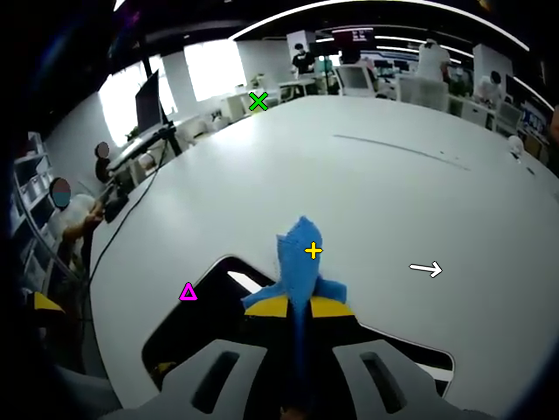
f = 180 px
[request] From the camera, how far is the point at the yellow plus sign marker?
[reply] 11.9 cm
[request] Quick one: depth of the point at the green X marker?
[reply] 318.8 cm
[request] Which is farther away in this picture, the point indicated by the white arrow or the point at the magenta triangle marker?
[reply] the point at the magenta triangle marker
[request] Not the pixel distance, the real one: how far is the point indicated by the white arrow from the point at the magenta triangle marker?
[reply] 23.8 cm
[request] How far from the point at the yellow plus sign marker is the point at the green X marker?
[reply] 389.3 cm
